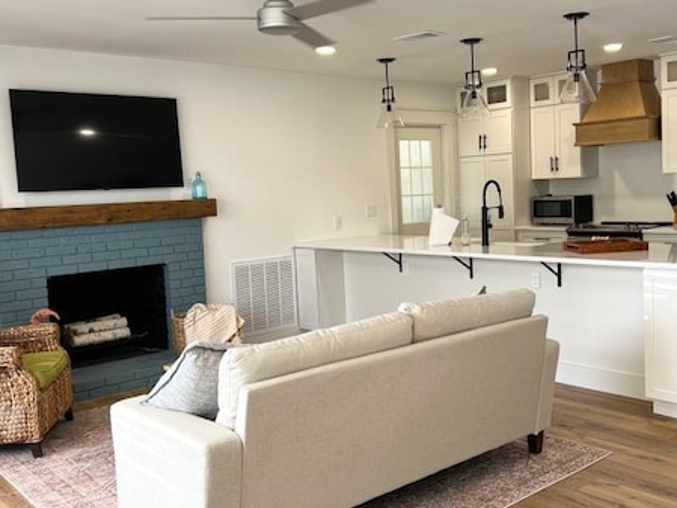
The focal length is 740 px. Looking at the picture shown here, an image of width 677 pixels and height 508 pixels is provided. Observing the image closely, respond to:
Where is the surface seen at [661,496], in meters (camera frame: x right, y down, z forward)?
(1.38, 1.04, 3.14)

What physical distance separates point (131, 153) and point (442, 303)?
133 inches

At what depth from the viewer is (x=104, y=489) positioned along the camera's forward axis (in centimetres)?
362

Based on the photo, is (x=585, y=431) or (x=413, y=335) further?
(x=585, y=431)

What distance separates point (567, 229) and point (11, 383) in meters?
5.04

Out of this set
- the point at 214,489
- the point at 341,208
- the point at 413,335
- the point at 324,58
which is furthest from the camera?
the point at 341,208

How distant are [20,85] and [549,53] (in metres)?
4.05

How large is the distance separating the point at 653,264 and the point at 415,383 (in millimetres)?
1763

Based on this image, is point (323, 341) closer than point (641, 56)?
Yes

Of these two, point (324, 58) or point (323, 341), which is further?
point (324, 58)

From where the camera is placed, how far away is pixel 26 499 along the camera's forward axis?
3560 millimetres

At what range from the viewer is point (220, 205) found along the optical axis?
624 centimetres

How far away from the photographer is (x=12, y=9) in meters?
4.17

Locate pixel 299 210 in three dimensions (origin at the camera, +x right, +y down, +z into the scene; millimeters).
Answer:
(-350, -396, 6741)

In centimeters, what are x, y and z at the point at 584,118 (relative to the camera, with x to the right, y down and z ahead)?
(236, -130, 698)

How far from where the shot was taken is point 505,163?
7.53 m

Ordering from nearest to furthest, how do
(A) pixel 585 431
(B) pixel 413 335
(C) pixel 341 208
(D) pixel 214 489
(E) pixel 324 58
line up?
(D) pixel 214 489 → (B) pixel 413 335 → (A) pixel 585 431 → (E) pixel 324 58 → (C) pixel 341 208

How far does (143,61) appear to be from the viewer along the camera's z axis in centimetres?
577

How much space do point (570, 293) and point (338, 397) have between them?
261 centimetres

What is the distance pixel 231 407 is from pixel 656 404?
9.03 feet

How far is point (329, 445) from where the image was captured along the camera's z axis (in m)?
2.75

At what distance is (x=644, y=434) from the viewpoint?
3892 millimetres

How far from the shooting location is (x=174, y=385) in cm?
276
